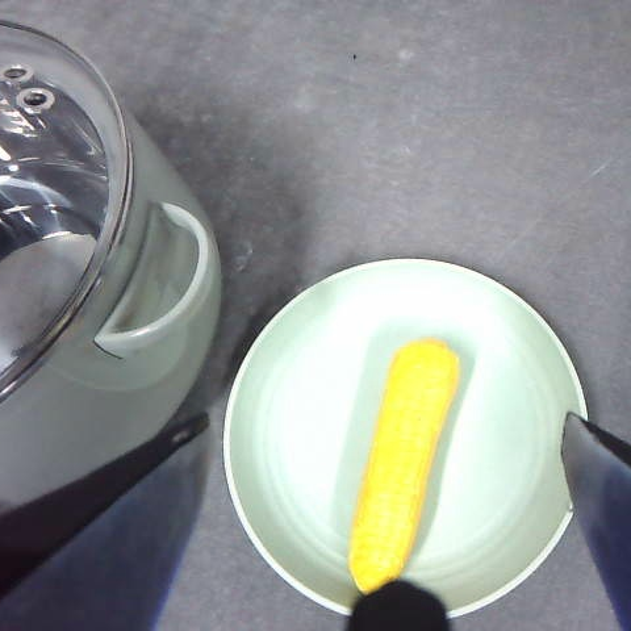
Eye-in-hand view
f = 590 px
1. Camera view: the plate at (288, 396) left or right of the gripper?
left
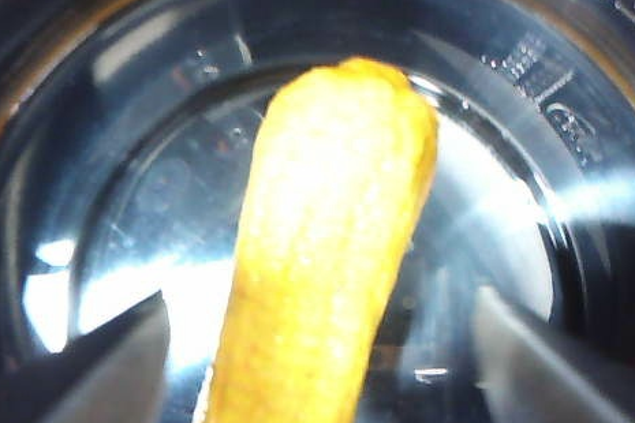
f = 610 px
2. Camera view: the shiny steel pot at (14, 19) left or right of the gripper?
left
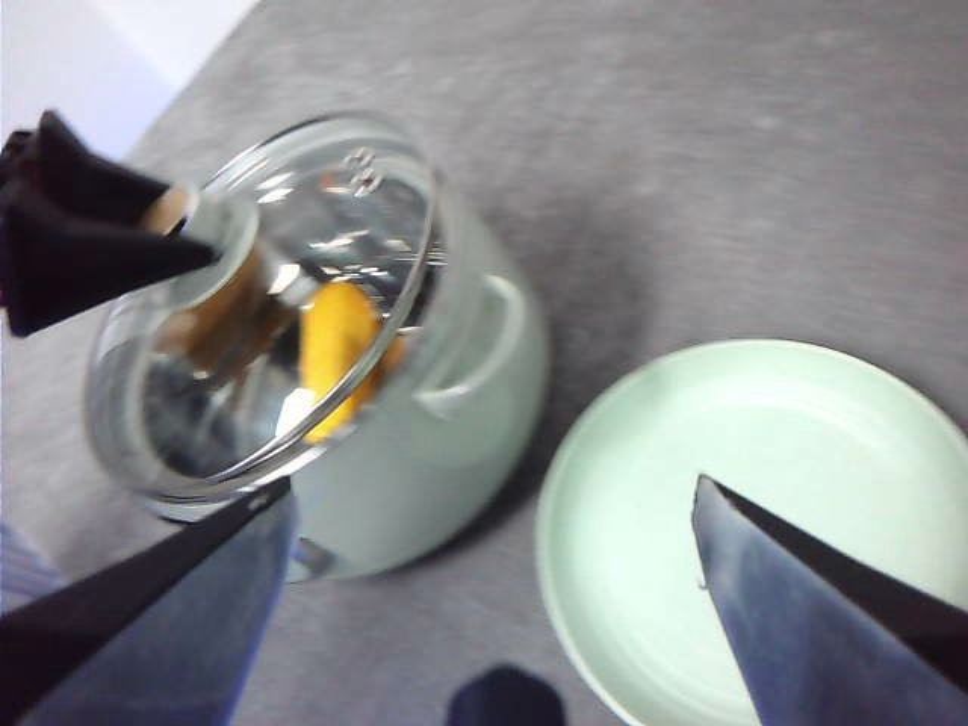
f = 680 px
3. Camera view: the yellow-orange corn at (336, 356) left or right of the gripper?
left
